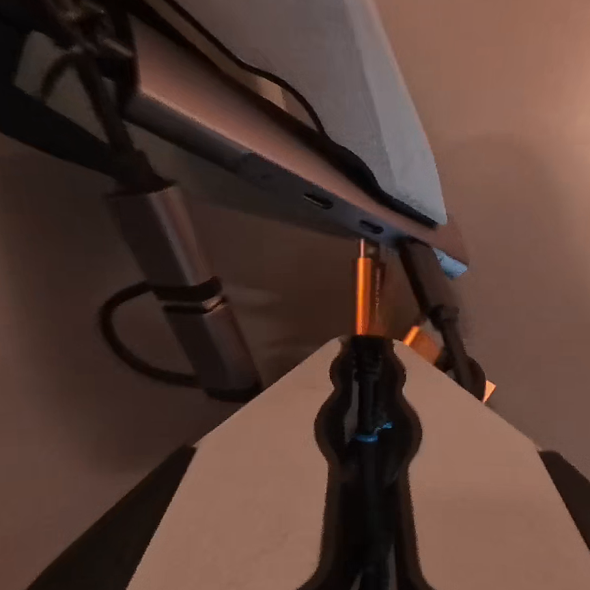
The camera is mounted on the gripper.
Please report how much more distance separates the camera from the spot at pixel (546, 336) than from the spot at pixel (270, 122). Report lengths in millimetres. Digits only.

88

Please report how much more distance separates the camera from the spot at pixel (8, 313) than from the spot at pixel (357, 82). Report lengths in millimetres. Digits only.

49

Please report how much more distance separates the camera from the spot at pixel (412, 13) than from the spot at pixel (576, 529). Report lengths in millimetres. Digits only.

166

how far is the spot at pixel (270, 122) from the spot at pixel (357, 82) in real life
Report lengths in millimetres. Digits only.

21

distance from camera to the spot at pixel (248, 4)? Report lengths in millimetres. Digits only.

121

